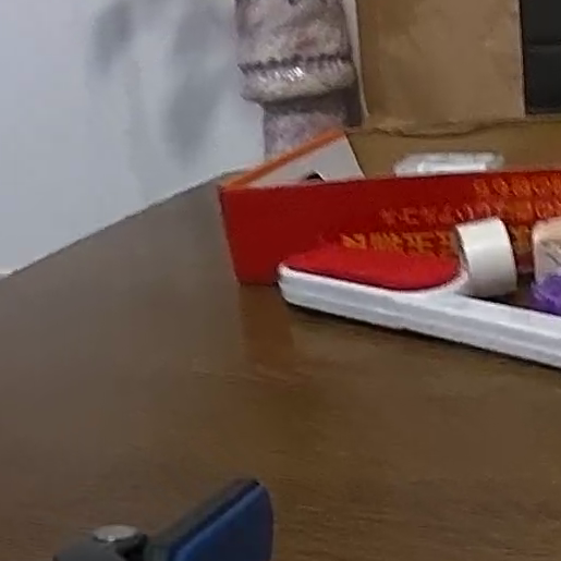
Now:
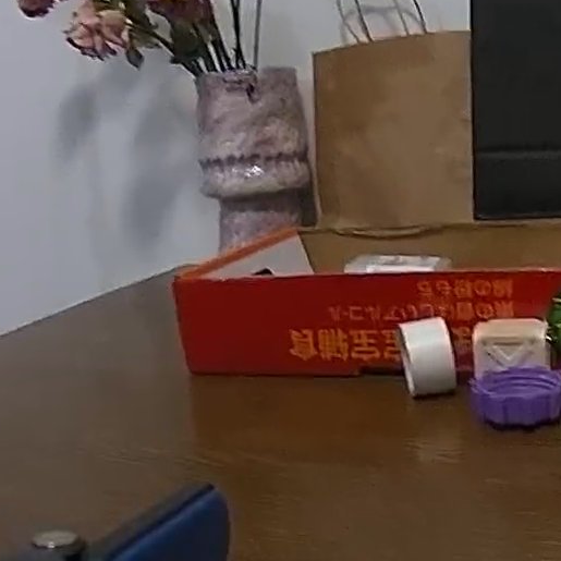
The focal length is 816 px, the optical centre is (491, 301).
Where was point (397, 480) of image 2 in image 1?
[460, 393]
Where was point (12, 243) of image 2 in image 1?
[52, 161]
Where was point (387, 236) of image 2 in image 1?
[436, 134]
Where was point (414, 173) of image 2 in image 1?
[462, 69]
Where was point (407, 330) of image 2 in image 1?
[464, 232]
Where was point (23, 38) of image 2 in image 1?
out of view
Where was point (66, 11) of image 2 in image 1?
out of view
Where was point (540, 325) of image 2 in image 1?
out of view
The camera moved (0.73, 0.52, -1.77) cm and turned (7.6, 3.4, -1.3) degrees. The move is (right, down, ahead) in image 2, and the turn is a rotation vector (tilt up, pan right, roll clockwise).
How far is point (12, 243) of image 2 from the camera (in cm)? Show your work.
Same point in image 1: (52, 161)
Lens distortion: too large to triangulate
Depth by eye ≈ 114.9 cm
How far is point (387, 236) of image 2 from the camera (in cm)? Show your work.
Same point in image 1: (436, 134)
Lens distortion: small
Without the rotation = (436, 134) rotated by (-7.6, -3.4, 1.3) degrees = (391, 242)
Disparity in y = 242 - 236 = 6 px, too small to triangulate
Depth by eye ≈ 74.3 cm
